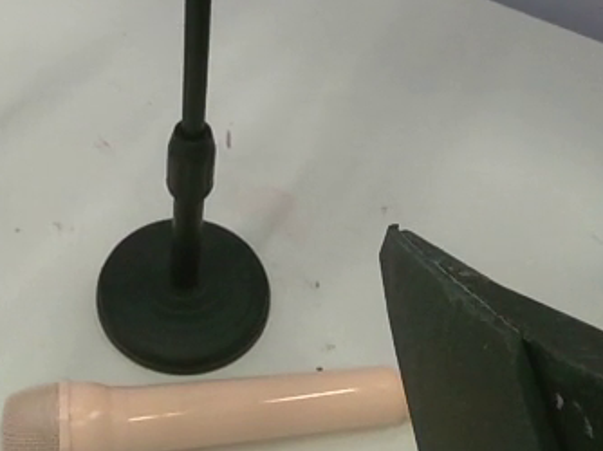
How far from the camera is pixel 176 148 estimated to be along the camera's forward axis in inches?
13.63

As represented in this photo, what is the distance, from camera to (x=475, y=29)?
69.0 cm

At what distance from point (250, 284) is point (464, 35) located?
0.366 metres

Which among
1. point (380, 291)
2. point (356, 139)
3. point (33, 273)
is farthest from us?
point (356, 139)

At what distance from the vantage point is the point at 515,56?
670mm

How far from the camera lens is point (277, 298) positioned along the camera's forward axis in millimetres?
466

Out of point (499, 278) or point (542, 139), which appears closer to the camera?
point (499, 278)

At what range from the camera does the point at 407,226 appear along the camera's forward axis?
0.521 m

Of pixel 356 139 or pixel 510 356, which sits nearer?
pixel 510 356

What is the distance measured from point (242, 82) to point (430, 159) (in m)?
0.168

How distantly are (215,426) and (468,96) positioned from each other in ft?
1.240

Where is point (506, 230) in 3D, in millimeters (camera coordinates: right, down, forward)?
(146, 2, 533)

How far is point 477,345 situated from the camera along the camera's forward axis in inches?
4.08

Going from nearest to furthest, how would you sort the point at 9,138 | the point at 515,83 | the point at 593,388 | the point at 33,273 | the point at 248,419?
1. the point at 593,388
2. the point at 248,419
3. the point at 33,273
4. the point at 9,138
5. the point at 515,83

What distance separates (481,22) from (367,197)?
0.273m

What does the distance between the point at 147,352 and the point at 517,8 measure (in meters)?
0.561

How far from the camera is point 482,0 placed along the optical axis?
0.725 m

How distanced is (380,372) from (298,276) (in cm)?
9.3

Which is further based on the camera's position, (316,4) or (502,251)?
(316,4)

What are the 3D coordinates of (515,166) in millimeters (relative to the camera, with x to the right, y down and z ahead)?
(166, -47, 575)

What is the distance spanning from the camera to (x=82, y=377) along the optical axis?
0.410 meters

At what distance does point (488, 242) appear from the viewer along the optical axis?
0.522m

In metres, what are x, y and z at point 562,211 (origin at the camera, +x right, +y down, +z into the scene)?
(0.192, -0.011, 0.553)
